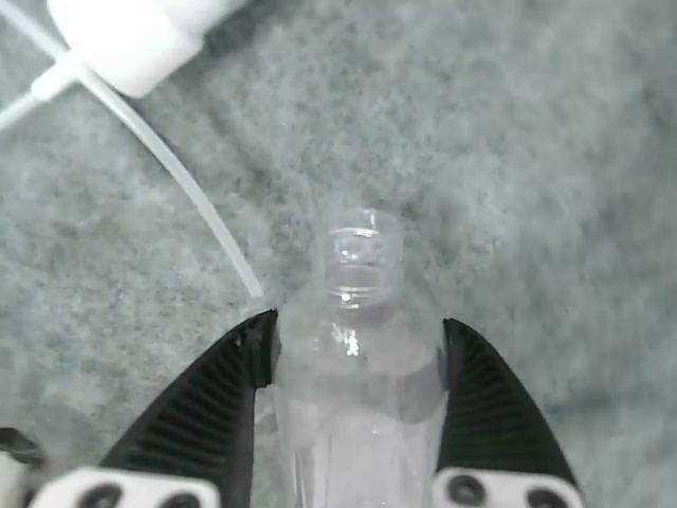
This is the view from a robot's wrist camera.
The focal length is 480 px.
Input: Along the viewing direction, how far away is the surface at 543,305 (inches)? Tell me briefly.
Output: 5.2 inches.
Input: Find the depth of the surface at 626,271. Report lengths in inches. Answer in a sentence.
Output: I'd estimate 5.0 inches.
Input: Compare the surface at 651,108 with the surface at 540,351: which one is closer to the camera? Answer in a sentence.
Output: The surface at 651,108 is closer to the camera.
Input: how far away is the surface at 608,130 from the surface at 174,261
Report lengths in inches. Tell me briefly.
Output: roughly 4.5 inches
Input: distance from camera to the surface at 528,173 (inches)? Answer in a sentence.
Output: The camera is 4.6 inches from the surface at 528,173.
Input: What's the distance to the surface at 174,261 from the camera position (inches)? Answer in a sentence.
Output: I'd estimate 5.2 inches.
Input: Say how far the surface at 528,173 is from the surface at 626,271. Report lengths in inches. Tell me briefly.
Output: Close to 1.6 inches.
